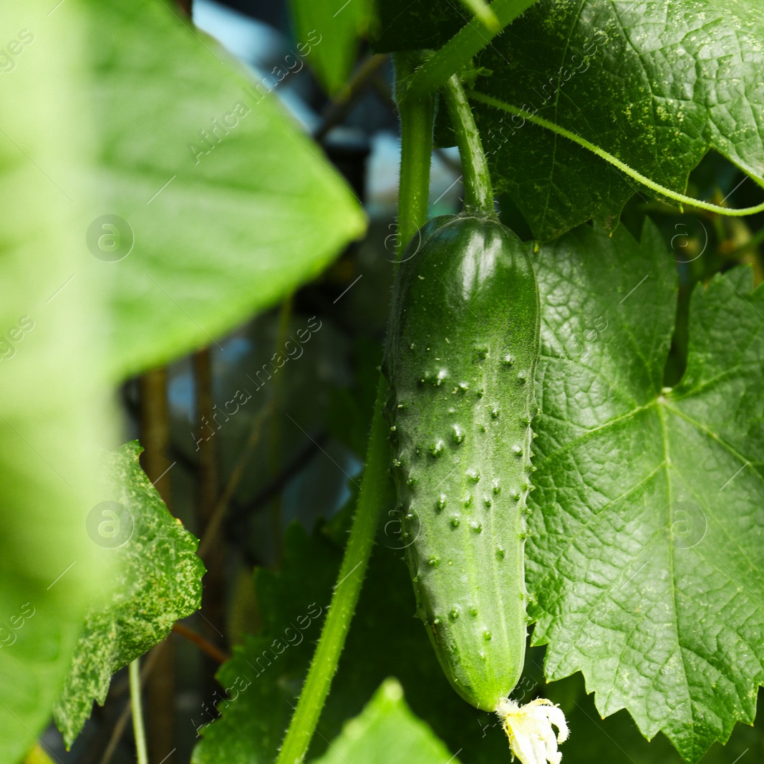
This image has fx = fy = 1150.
[INFO] the cucumber span across: 28 mm
[INFO] line length the cucumber @ [465, 442] to the green leaf @ [132, 586]: 83 mm
[INFO] the cucumber tip-to-tip length: 99 mm
